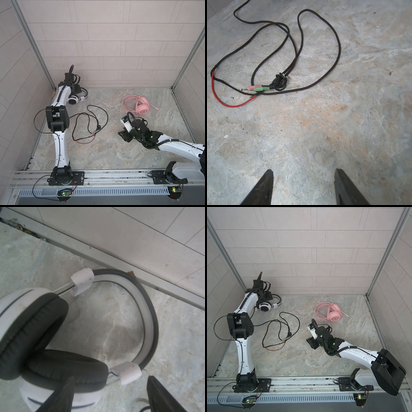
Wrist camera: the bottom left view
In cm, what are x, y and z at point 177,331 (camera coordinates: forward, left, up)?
(22.9, -15.9, -4.5)

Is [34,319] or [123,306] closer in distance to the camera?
[34,319]

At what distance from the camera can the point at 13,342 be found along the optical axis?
10.4cm

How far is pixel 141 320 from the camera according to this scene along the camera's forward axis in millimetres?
223

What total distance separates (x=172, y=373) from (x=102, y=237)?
0.285 meters

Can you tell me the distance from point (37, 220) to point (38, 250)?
0.227 ft

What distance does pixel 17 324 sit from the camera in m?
0.106

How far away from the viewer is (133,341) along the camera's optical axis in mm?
215

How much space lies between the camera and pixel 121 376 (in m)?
0.148

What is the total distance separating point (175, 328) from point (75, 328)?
20.4 cm

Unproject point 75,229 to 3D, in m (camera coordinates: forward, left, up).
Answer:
(0.232, 0.050, 0.141)

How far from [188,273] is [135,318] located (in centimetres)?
13.9

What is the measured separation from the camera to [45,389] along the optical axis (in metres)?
0.101

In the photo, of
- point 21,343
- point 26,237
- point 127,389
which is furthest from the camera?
point 26,237

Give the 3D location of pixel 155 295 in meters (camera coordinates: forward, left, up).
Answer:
(0.235, -0.112, 0.027)

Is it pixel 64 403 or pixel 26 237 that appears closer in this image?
pixel 64 403

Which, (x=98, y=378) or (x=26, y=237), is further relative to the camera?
(x=26, y=237)

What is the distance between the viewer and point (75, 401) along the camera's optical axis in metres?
0.105

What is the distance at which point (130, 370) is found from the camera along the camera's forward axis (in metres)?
0.154

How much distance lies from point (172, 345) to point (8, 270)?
33.1 centimetres

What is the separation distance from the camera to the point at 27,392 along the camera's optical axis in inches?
4.15

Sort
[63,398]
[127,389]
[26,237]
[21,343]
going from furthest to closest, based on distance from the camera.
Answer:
[26,237] > [127,389] > [21,343] > [63,398]

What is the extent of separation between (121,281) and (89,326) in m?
0.096
